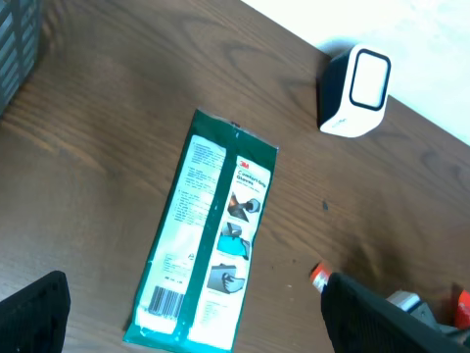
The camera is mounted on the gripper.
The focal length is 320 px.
Prompt: Does the white barcode label stretch wider than 1 cm? Return a boolean.
Response: true

